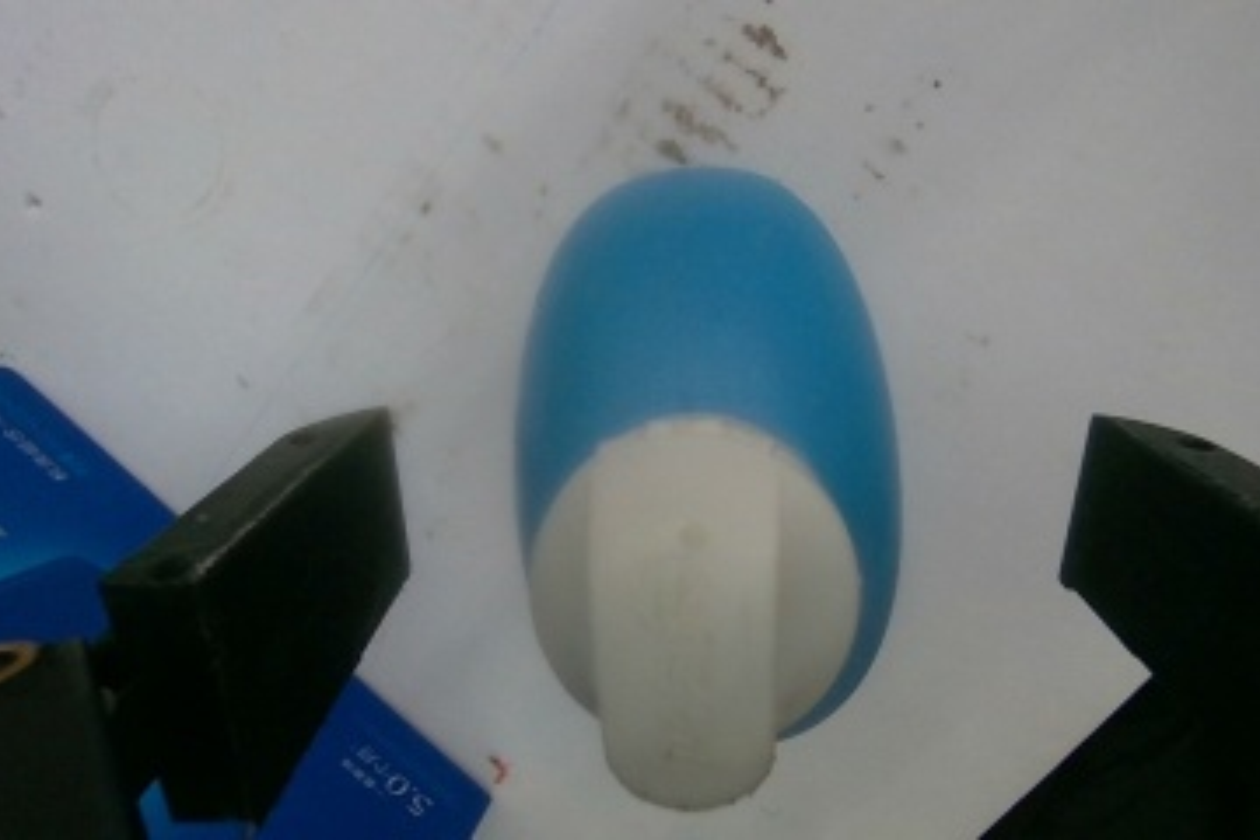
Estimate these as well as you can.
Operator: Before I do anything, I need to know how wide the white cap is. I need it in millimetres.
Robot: Around 31 mm.
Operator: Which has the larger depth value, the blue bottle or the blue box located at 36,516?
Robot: The blue box.
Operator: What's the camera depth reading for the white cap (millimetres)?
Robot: Around 65 mm.
